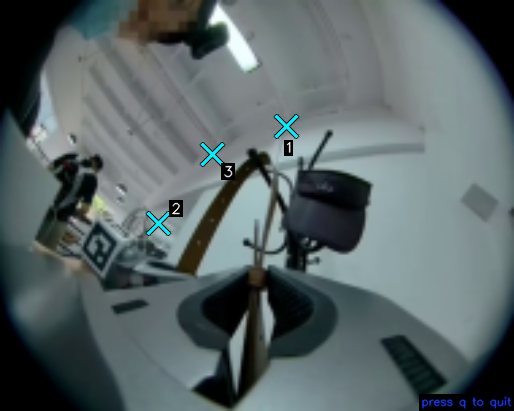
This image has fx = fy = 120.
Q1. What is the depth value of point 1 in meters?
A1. The depth of point 1 is 1.50 m.

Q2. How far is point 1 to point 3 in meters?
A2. The distance from point 1 to point 3 is 1.62 m.

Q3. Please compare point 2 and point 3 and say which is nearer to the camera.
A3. Comparing how far point 2 and point 3 are from the camera, the nearer is point 3.

